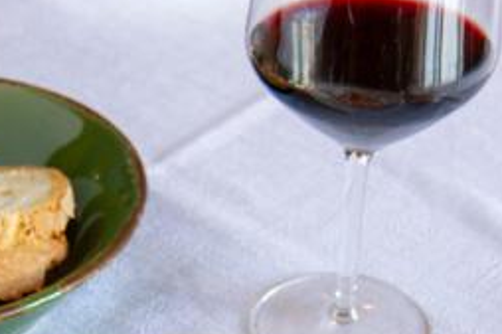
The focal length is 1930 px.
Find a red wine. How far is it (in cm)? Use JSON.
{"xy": [370, 64], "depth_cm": 71.6}
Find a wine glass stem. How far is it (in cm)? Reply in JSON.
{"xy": [350, 236], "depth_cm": 79.6}
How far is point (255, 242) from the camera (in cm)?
85.4
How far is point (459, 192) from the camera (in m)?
0.88
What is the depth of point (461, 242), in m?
0.85
